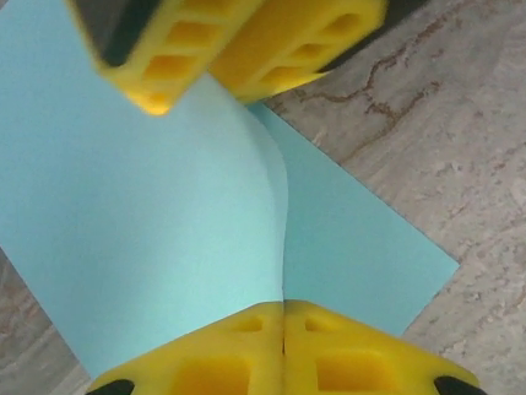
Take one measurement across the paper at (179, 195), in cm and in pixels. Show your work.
Actual size ≈ 9.4 cm
Edge pixels: (64, 337), (248, 112)
Size in the image = √((248 − 64)² + (337 − 112)²) = 291 px
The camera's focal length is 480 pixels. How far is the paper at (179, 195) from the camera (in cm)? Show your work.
Distance = focal length × actual size / size in the image = 480 × 9.4 / 291 = 15.5 cm
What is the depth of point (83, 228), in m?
0.16
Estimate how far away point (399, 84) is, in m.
0.15
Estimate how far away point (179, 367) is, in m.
0.07
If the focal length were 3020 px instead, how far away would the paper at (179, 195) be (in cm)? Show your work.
Distance = focal length × actual size / size in the image = 3020 × 9.4 / 291 = 97.6 cm
